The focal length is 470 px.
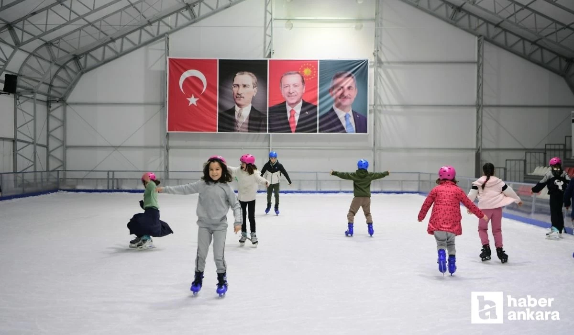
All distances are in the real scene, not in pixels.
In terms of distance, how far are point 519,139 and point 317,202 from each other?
12011 millimetres

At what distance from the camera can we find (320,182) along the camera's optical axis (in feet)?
67.3

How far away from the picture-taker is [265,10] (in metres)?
22.3

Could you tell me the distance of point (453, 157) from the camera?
22359mm

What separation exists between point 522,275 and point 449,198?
4.37ft

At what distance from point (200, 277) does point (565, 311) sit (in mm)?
3624

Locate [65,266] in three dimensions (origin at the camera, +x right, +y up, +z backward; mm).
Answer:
(-2986, -1330, -6340)

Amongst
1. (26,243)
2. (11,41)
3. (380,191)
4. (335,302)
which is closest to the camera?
(335,302)

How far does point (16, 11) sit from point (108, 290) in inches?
581

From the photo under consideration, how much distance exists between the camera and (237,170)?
8430 millimetres

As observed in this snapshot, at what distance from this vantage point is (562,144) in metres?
21.9

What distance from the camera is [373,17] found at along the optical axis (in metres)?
22.5

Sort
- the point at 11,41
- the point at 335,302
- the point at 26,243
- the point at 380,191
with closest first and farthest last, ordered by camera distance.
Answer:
1. the point at 335,302
2. the point at 26,243
3. the point at 11,41
4. the point at 380,191

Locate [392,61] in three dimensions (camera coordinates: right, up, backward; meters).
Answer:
(5.04, 5.01, -22.38)

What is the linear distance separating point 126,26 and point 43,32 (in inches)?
158

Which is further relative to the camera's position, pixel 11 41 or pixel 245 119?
pixel 245 119

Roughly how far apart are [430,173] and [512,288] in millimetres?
17245

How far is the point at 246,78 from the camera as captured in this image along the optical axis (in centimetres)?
2133

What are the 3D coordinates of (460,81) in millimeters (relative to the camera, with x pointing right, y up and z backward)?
(8259, 4078, -22359)

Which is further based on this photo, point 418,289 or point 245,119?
point 245,119

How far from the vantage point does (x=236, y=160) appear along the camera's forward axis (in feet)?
72.6

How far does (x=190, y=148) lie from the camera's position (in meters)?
22.3
